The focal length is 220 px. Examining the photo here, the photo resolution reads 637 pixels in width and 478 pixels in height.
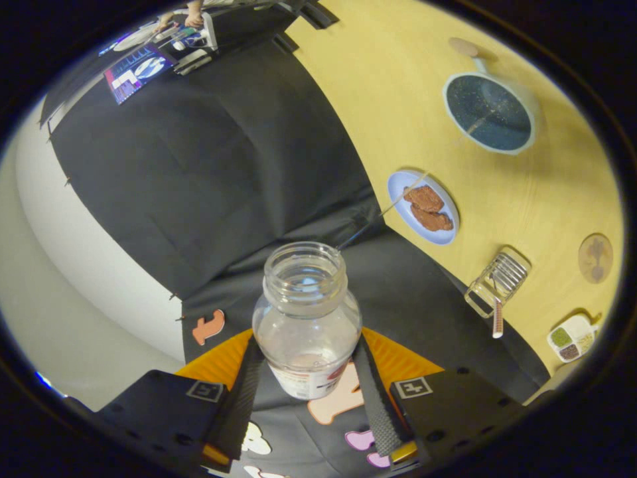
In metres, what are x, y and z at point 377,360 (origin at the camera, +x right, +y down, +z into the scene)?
(0.032, 0.074, 0.096)

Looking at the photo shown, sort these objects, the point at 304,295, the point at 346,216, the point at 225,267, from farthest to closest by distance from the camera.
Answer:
the point at 225,267, the point at 346,216, the point at 304,295

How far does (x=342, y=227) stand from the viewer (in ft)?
3.031

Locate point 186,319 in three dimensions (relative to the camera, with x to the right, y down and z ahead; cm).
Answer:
(-86.8, 60.2, 115.1)

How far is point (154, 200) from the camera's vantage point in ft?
2.470

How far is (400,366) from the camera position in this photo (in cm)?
8.8

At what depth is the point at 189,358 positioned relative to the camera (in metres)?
0.922

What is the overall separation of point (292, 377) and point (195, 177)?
2.925 feet

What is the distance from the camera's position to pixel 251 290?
99.2 centimetres

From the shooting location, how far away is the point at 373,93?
296mm

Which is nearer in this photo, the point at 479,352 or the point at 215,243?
the point at 479,352

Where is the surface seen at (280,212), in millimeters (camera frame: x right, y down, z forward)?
(-176, -140, 991)

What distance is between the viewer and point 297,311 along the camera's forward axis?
0.094 m

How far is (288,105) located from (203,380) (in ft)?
2.746

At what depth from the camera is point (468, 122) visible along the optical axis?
0.123m

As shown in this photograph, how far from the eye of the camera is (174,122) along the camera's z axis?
0.540 metres

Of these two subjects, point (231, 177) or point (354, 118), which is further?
point (231, 177)

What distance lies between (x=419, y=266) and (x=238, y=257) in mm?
912

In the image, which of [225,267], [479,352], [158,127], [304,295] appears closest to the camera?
[304,295]

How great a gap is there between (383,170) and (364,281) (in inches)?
16.59

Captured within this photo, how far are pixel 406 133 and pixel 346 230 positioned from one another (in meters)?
0.605

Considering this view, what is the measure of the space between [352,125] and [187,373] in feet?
1.845
